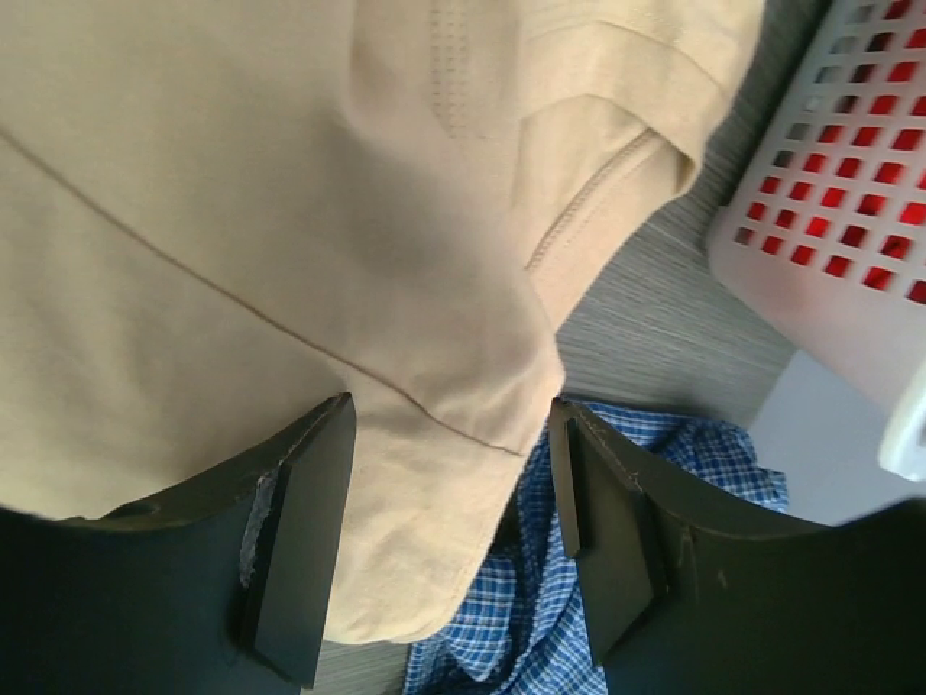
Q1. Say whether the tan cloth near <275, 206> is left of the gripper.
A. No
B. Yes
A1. B. Yes

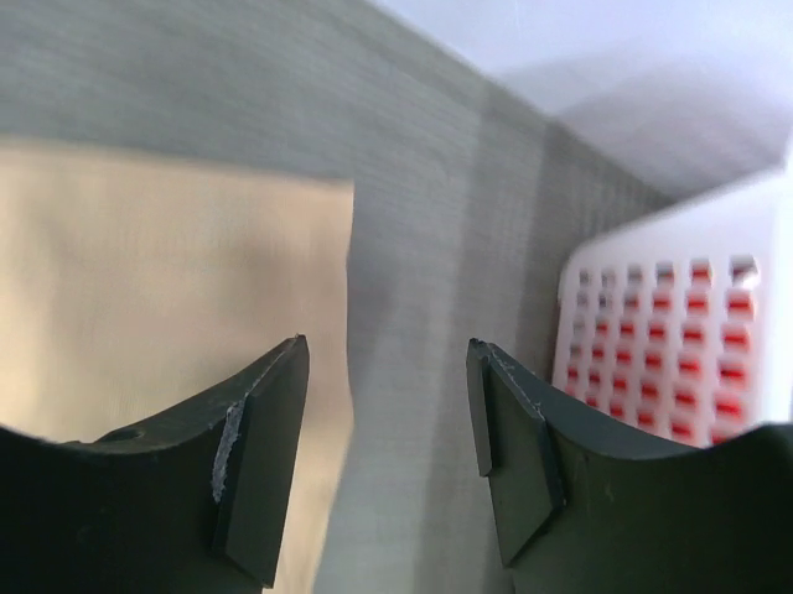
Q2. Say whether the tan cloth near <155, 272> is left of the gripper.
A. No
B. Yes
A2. B. Yes

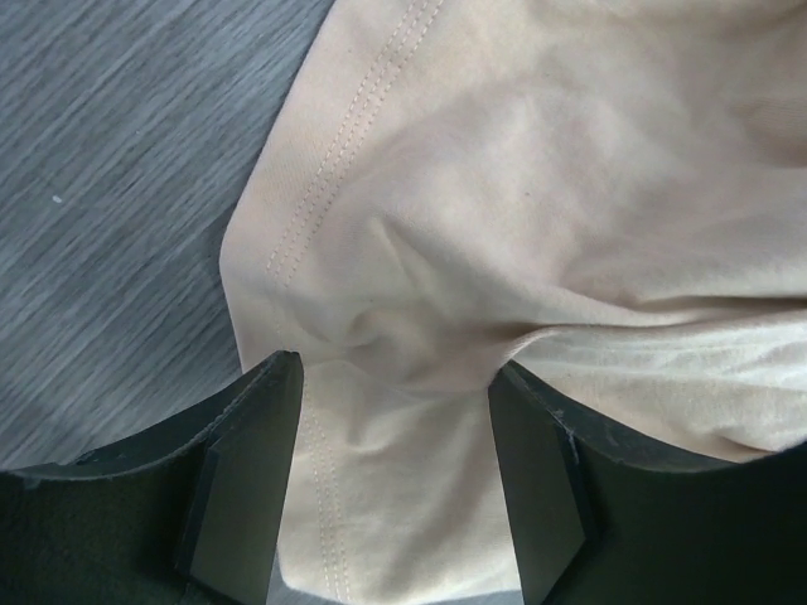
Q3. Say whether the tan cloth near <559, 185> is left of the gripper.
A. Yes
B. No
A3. B. No

